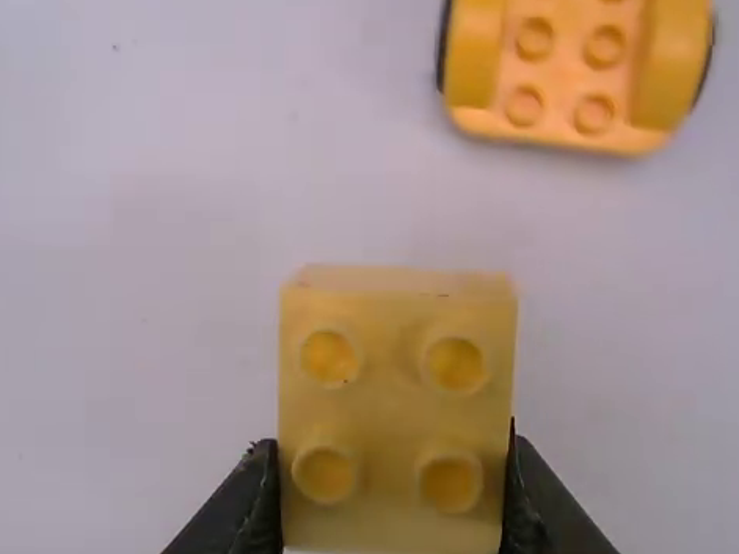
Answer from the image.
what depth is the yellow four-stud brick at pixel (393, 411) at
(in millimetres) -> About 88 mm.
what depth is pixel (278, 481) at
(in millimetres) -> About 92 mm.
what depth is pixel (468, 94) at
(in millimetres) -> About 145 mm.
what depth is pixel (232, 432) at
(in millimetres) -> About 187 mm.
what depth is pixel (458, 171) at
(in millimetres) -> About 169 mm.
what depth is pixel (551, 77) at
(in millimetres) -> About 144 mm.
